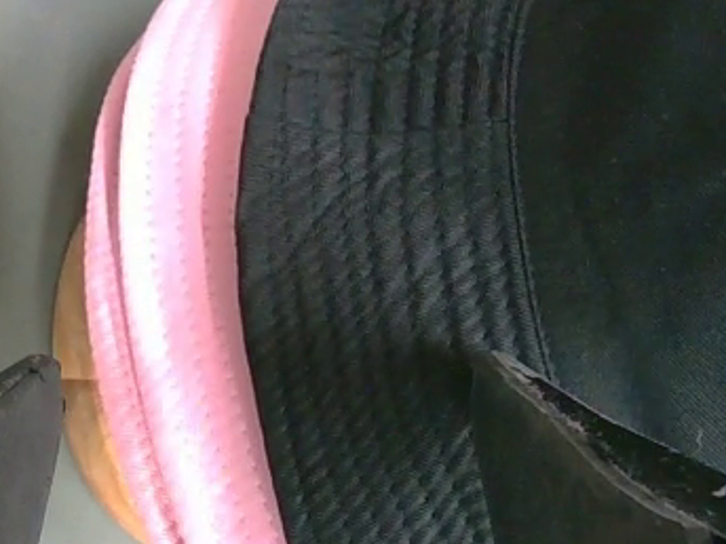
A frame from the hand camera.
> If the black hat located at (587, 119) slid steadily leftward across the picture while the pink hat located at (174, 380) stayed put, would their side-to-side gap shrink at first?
Yes.
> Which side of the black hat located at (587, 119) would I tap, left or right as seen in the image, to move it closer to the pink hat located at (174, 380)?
Right.
